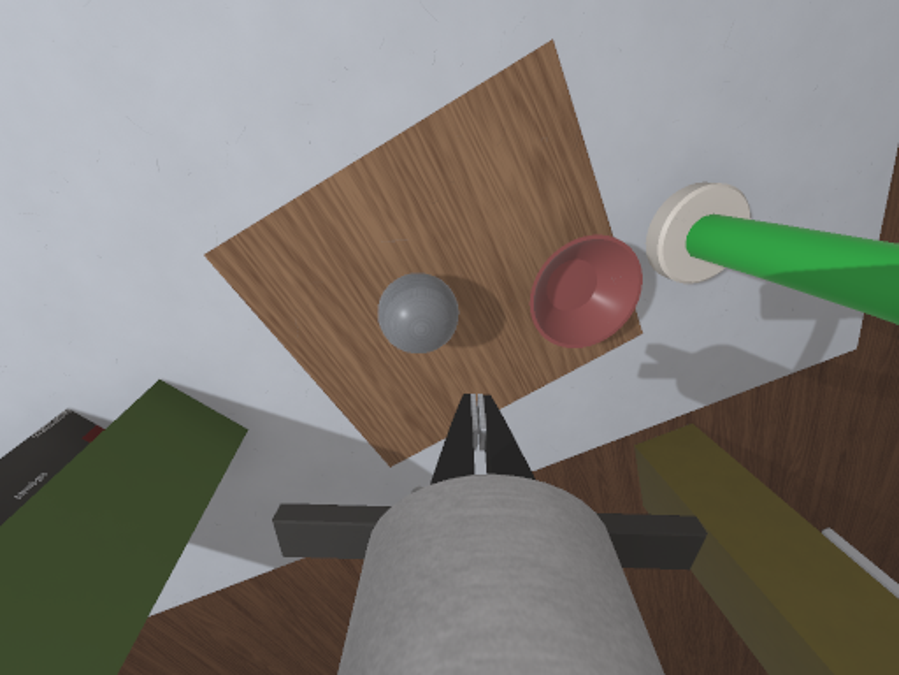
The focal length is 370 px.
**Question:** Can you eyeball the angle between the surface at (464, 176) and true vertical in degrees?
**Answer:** 90 deg

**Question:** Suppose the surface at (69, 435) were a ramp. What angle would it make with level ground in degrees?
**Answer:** 90 deg

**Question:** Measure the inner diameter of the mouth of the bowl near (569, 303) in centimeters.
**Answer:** 9.7 cm

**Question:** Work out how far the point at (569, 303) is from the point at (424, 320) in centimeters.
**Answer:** 15.9 cm

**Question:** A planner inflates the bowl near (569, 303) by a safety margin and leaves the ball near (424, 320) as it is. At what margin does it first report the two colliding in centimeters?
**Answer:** 6.3 cm

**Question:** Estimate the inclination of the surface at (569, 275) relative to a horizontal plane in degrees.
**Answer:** 0 deg

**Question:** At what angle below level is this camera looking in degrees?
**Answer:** 64 deg

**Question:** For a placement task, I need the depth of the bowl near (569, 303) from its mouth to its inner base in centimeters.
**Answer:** 2.9 cm

